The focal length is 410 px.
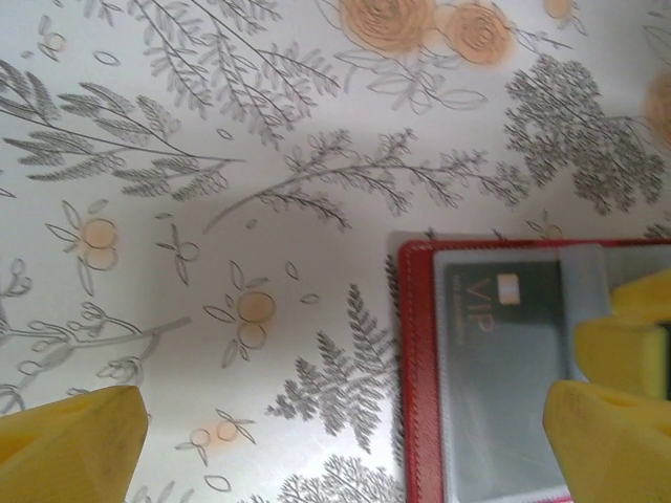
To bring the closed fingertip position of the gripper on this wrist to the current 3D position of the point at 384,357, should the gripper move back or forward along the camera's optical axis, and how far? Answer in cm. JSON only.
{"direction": "forward", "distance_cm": 6.0}

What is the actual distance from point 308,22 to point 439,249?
101mm

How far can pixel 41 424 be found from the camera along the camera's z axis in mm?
72

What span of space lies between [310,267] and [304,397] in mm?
47

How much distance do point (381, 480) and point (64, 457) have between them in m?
0.114

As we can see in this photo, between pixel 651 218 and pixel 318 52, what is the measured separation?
0.163 metres

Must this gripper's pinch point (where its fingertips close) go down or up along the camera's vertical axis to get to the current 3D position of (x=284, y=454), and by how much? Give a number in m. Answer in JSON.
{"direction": "down", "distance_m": 0.037}

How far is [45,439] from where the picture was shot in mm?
67

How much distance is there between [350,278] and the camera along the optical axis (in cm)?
15.3

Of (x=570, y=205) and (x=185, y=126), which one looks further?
(x=570, y=205)

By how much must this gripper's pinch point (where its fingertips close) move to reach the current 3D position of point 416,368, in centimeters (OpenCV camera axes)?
(2.7, 0.8, 5.6)

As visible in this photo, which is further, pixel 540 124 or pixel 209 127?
pixel 540 124

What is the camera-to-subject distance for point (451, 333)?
0.151 m

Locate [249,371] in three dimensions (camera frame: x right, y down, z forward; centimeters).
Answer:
(-3.2, 4.2, 14.4)

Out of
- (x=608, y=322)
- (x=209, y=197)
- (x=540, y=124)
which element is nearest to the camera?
(x=608, y=322)

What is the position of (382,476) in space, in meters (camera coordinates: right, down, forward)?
(0.016, 0.083, 0.150)

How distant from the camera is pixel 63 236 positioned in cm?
13.5

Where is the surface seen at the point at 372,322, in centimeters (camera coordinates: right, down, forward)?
(1.3, 2.6, 15.3)

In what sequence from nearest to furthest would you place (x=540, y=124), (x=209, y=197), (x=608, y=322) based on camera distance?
1. (x=608, y=322)
2. (x=209, y=197)
3. (x=540, y=124)

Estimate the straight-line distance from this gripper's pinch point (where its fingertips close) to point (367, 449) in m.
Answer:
0.068

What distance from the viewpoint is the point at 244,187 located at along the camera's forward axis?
148 millimetres

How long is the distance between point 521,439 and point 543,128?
129 mm

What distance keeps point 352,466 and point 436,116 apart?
0.454 feet

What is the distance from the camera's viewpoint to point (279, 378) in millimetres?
145

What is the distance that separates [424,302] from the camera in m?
0.151

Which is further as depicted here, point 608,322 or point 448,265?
point 448,265

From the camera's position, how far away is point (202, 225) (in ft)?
0.472
